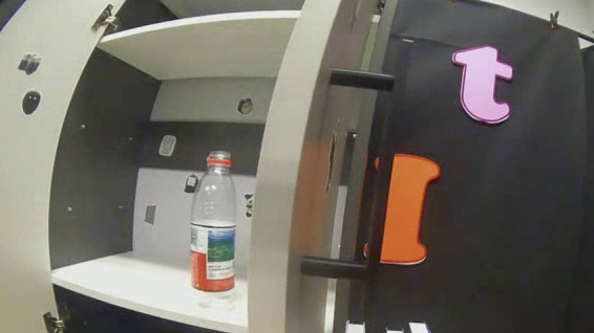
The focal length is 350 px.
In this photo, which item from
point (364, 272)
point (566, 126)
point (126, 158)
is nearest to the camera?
point (364, 272)

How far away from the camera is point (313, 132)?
147 millimetres

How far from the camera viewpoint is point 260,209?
0.413 ft

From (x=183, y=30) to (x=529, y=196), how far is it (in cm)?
95.6

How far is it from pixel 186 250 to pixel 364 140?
0.53 meters

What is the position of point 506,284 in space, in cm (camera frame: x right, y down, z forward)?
(57.1, 36.2, 73.9)

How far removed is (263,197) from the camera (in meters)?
0.13

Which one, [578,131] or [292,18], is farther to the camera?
[578,131]

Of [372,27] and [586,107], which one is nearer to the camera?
[372,27]

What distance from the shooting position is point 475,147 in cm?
83.1

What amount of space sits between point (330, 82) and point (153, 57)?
1.930ft

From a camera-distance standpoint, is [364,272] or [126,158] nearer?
[364,272]

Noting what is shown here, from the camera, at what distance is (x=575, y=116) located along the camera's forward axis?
2.590 ft

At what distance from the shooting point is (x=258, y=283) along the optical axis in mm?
121

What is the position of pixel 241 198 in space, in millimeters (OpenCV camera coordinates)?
(-120, 73, 717)

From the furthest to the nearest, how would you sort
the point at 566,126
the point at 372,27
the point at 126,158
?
1. the point at 566,126
2. the point at 126,158
3. the point at 372,27

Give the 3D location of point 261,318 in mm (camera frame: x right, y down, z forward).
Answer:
(-17, 66, 121)

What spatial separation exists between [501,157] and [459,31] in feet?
1.60

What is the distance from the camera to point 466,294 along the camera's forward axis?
29.85 inches

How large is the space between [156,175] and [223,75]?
0.29 metres

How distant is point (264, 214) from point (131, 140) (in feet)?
2.33

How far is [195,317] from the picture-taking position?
0.38m

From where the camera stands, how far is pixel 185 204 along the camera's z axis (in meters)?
0.73
